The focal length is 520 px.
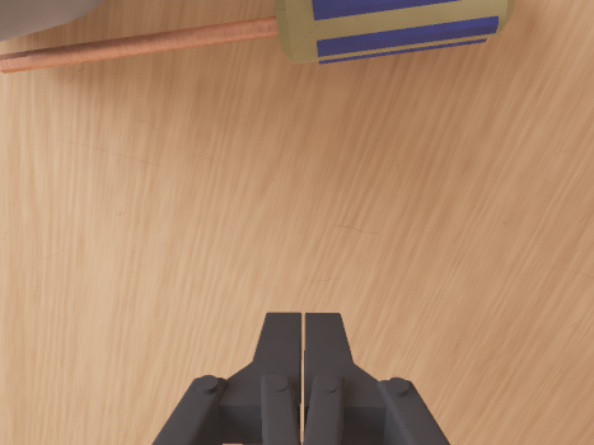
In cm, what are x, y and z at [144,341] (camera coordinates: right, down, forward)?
(-6.4, 5.0, 21.6)

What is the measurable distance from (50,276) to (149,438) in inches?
3.68

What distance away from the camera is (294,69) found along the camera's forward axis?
165 mm

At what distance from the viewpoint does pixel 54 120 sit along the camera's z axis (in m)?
0.17

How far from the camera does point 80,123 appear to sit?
0.17 meters

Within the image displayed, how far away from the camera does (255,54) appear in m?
0.16

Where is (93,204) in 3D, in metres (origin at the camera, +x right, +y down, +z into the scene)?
(-0.073, -0.007, 0.187)

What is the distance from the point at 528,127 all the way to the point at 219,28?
0.10m

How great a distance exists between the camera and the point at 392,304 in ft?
0.68

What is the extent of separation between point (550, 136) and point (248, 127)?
101 mm

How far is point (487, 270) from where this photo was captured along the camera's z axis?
0.649 feet

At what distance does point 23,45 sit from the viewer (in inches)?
6.40

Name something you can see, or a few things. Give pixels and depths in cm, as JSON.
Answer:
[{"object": "screwdriver", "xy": [312, 29], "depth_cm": 13.8}]

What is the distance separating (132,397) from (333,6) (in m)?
0.18

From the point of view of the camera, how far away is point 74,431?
0.791 ft
